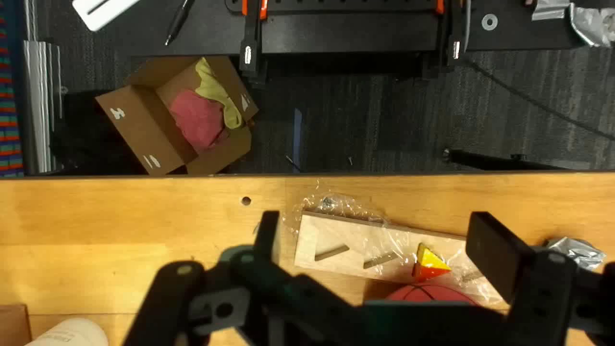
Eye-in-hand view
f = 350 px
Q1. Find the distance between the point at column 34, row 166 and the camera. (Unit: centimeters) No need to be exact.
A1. Somewhere near 113 centimeters.

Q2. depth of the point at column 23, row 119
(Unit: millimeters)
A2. The depth is 1107 millimeters.

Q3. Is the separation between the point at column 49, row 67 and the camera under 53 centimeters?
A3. No

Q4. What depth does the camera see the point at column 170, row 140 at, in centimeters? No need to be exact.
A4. Depth: 107 centimeters.

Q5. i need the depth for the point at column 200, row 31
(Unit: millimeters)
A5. 440 millimeters from the camera.

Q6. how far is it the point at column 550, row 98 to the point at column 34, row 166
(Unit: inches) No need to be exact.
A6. About 68 inches.

